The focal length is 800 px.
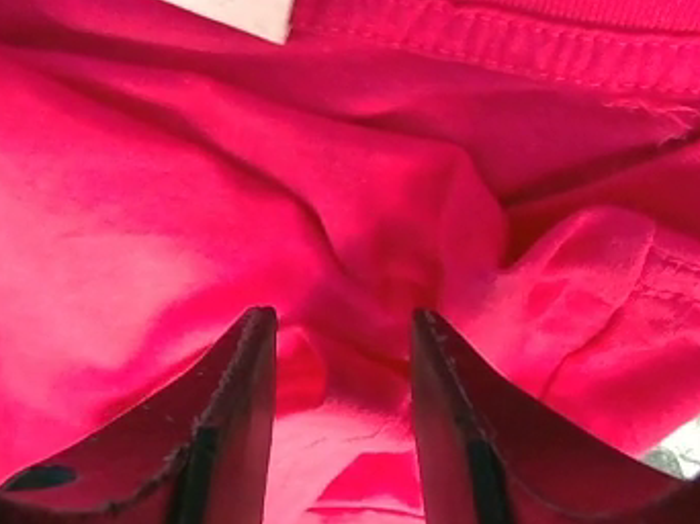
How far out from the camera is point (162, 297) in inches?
6.98

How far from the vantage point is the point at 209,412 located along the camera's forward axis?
9.6 centimetres

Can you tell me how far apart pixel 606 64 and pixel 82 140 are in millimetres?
94

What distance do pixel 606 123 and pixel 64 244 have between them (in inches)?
4.35

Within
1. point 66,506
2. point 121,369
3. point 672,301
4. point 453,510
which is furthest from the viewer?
point 121,369

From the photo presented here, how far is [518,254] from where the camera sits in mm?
150

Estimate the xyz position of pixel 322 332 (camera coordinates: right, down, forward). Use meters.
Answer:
(-0.006, 0.015, 0.175)

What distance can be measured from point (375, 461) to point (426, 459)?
0.278ft

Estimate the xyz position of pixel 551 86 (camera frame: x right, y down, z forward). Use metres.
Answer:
(0.035, -0.031, 0.139)

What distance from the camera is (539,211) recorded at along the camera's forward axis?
0.496ft

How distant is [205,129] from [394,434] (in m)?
0.080

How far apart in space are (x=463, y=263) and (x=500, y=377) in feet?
0.142

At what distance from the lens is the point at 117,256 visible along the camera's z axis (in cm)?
17.0

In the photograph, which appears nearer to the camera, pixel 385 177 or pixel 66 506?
pixel 66 506

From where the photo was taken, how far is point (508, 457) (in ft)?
0.270

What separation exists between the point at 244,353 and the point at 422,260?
0.175 feet

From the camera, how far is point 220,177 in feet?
0.504

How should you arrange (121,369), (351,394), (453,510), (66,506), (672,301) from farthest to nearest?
(121,369) → (351,394) → (672,301) → (453,510) → (66,506)

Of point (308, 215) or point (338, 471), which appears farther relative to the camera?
point (338, 471)

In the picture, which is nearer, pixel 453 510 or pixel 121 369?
pixel 453 510

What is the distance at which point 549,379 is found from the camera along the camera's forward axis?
0.587 feet

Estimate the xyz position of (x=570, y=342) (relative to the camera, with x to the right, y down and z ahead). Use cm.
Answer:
(4.5, 1.7, 16.6)

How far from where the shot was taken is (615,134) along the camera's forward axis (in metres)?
0.142
